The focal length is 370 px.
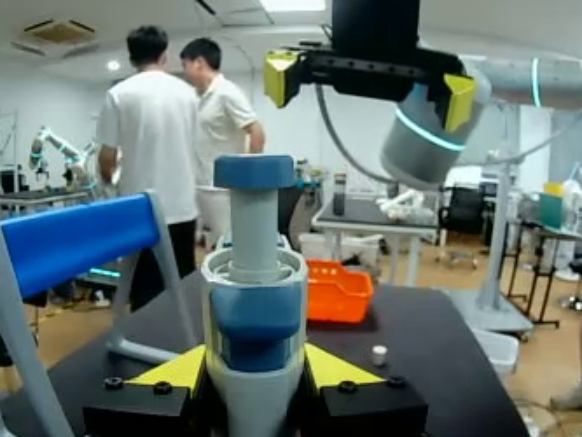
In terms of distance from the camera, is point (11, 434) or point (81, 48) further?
point (81, 48)

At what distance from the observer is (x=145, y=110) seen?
1.276m

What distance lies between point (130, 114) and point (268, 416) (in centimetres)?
138.3

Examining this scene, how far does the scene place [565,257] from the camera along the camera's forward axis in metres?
3.499

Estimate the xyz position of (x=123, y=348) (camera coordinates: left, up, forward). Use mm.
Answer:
(268, -215, 534)

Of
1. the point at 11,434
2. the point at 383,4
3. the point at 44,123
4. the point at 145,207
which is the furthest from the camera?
the point at 44,123

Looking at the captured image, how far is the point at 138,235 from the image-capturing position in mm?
441

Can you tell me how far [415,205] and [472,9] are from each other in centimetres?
214.8

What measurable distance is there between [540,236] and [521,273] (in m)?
1.784

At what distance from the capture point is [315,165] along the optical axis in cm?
550.6

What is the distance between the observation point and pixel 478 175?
207.58 inches

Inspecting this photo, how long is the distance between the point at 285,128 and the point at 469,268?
330.3 cm

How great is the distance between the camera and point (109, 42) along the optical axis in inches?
155.19

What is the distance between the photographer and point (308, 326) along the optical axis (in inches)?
27.97

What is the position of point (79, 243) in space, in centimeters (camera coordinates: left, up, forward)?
(21.2, -2.7, 33.1)

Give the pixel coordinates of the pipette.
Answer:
(252,385)

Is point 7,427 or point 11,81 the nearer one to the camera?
point 7,427

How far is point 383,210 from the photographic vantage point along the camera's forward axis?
2.398 metres
